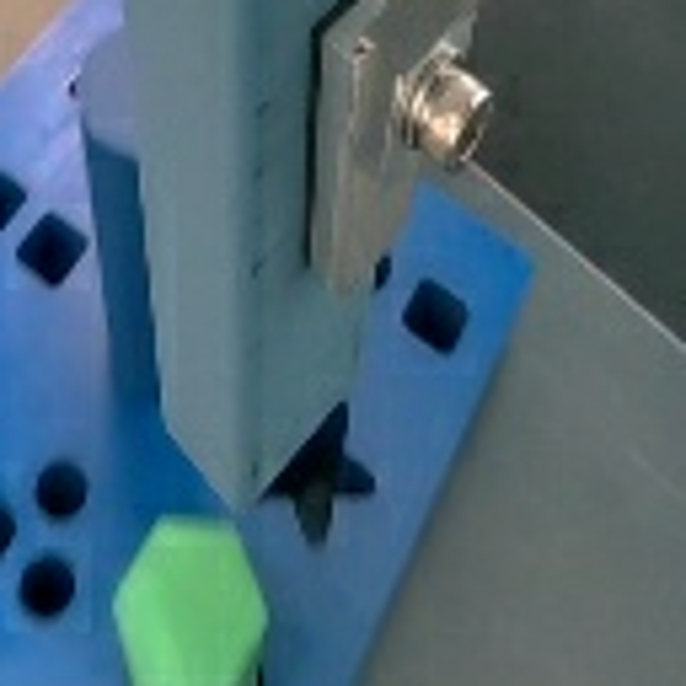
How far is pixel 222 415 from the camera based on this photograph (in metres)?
0.162

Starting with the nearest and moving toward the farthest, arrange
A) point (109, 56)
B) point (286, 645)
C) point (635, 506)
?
point (109, 56) → point (286, 645) → point (635, 506)

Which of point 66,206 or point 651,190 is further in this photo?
point 651,190

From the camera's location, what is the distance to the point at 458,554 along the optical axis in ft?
1.145

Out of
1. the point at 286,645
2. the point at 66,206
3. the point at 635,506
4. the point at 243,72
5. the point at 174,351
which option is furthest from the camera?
the point at 635,506

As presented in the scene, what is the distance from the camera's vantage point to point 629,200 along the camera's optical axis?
0.400 metres

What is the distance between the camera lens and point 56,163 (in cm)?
34.0

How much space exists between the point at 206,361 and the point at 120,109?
0.092 meters

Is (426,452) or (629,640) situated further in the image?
(629,640)

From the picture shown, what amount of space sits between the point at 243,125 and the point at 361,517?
0.623 feet

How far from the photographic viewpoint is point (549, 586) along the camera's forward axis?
1.145ft

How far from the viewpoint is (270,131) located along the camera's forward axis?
0.123 m

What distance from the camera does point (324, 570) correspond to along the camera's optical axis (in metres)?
0.285

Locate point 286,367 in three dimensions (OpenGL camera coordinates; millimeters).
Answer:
(-11, -4, -163)

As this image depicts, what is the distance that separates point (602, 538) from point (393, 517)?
11.2cm

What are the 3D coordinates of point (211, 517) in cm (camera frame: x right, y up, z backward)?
(-4.6, -4.5, -28.7)

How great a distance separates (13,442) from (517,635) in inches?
7.91

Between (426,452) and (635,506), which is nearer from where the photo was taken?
(426,452)

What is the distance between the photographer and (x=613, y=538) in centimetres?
36.2

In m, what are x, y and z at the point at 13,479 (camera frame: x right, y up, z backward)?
(-0.115, -0.036, -0.282)

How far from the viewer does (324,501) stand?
29.6 centimetres

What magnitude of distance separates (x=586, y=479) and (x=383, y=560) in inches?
4.79

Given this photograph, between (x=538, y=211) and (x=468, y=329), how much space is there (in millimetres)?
115
